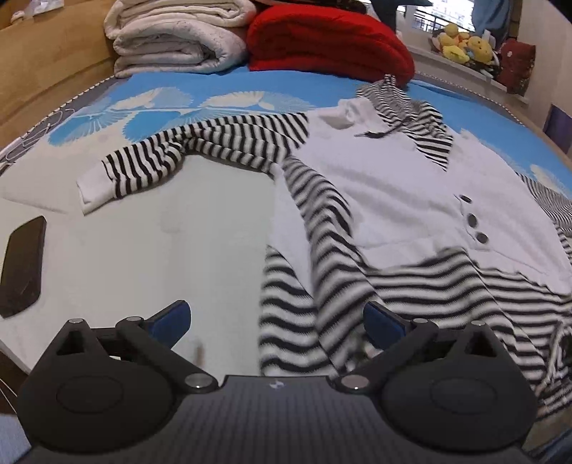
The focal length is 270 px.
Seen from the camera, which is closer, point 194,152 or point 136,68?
point 194,152

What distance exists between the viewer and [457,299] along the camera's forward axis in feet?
0.724

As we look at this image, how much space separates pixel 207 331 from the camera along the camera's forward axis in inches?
8.28

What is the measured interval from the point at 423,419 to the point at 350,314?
0.446 ft

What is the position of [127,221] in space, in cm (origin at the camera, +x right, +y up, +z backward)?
(-18.6, 2.4, -29.1)

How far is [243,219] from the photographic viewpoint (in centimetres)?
29.9

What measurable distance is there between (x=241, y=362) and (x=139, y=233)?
0.618 feet

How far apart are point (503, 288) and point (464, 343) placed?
0.266 meters

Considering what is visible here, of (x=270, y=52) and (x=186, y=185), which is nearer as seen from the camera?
(x=186, y=185)

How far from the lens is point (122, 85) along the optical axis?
2.308ft

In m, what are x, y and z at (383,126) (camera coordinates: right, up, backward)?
(0.210, 0.231, -0.476)

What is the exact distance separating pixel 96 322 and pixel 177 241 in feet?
0.403

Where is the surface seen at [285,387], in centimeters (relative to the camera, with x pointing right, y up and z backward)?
(0.2, -3.6, -5.9)

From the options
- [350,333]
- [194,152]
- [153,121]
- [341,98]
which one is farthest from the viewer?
[341,98]

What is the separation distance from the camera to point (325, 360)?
0.177 meters

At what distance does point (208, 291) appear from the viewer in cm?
23.6

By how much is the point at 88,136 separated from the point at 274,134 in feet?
1.418

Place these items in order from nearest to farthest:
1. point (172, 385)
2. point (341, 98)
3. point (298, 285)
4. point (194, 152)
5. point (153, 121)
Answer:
point (172, 385) → point (298, 285) → point (194, 152) → point (153, 121) → point (341, 98)

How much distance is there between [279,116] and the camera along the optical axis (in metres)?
0.460

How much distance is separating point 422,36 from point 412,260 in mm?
1914

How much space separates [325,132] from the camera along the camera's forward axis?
42.9 centimetres

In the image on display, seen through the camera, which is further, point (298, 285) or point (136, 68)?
point (136, 68)

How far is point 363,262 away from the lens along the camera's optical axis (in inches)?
10.00
